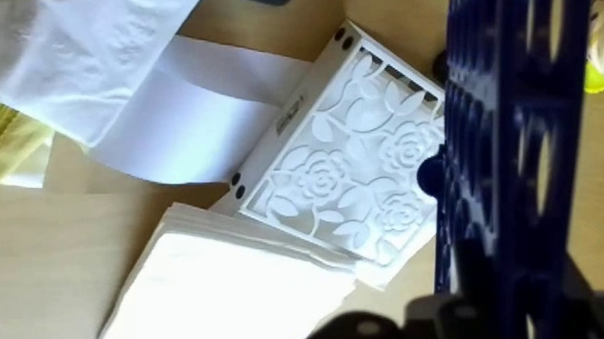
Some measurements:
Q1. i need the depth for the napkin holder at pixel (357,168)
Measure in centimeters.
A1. Around 51.8cm.

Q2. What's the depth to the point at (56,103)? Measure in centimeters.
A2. Around 41.6cm.

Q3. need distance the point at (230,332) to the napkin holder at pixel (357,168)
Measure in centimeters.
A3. Around 18.3cm.

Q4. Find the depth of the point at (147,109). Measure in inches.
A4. Around 17.7in.

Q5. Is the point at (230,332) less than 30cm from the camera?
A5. No.

